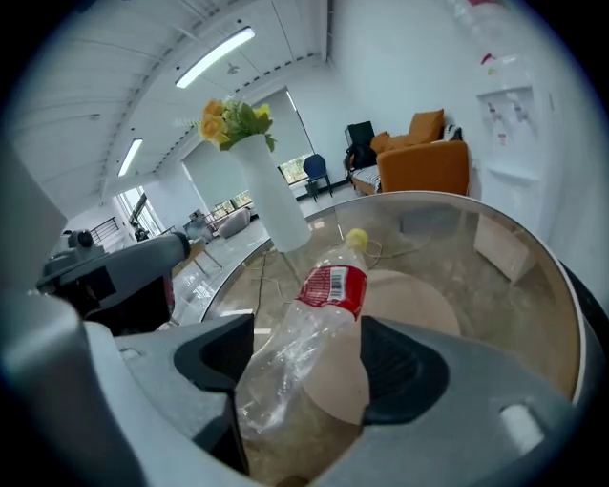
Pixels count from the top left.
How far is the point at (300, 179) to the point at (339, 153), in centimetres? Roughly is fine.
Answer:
112 cm
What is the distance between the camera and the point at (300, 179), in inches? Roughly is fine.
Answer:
133 in
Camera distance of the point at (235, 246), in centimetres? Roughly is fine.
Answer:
242 cm
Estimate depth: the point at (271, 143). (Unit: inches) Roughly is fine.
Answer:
11 in
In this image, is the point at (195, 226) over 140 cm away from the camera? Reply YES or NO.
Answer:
YES
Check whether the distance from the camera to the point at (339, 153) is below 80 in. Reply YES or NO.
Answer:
NO
